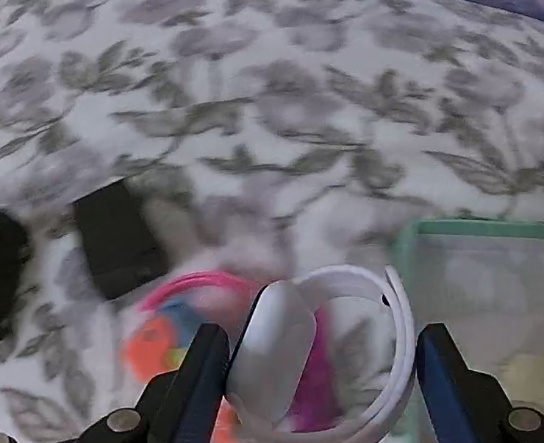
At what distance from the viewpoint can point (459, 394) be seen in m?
0.079

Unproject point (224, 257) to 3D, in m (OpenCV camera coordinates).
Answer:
(-0.026, 0.019, 0.245)

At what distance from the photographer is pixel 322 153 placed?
27.6 centimetres

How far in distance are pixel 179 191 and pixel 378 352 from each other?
0.144 m

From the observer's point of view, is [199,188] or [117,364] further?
[199,188]

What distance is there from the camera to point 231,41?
0.324 metres

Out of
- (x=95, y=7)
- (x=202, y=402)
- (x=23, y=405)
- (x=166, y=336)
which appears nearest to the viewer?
(x=202, y=402)

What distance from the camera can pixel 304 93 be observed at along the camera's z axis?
0.982 feet

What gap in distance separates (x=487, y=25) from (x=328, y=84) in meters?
0.185

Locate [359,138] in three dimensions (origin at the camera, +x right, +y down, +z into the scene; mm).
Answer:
(55, -53, 283)

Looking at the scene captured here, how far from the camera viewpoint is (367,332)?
0.746 feet

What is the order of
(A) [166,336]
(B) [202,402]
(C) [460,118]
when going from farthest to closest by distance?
(C) [460,118]
(A) [166,336]
(B) [202,402]

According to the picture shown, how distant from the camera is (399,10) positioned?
13.86 inches

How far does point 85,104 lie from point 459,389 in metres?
0.295

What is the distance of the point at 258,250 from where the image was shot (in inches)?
9.73

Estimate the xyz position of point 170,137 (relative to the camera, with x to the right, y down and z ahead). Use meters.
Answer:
(-0.065, -0.053, 0.280)

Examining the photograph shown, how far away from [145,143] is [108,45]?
11.2cm

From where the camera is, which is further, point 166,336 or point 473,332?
point 473,332

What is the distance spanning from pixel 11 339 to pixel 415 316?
0.225 meters

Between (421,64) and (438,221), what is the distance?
0.158 metres

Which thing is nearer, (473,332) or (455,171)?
(473,332)

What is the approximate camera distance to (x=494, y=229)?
0.750 ft

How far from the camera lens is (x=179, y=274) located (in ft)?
0.787
